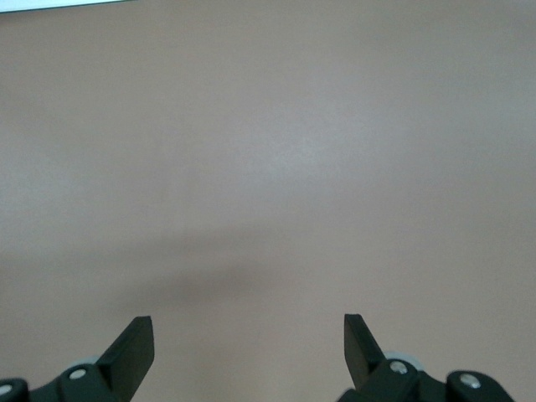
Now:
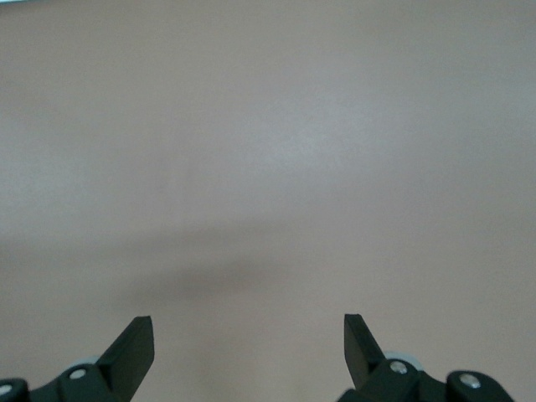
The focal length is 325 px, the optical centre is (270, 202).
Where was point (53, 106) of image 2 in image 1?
[52, 115]
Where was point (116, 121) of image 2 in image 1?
[117, 130]
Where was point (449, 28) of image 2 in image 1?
[446, 40]
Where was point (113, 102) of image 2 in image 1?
[113, 111]
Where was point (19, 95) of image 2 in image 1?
[18, 103]
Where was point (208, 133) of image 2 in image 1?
[208, 142]
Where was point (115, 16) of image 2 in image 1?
[116, 25]
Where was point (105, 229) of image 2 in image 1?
[104, 239]
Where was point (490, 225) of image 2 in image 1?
[488, 233]
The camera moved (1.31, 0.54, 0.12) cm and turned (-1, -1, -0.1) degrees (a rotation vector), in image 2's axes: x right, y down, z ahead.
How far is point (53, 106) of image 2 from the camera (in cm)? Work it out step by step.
Match in image 1: (52, 115)
Lens distortion: small
Corrected for the turn = (52, 115) rotated by (1, 1, 0.1) degrees = (59, 110)
Shift in x = 59 - 53 = 6 px, too small to triangulate
Depth ≈ 61.4 cm
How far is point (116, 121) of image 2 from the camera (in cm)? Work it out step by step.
Match in image 1: (117, 130)
Lens distortion: small
Corrected for the turn = (117, 130) rotated by (1, 1, 0.1) degrees = (123, 124)
Shift in x = 123 - 116 = 7 px, too small to triangulate
Depth ≈ 61.8 cm
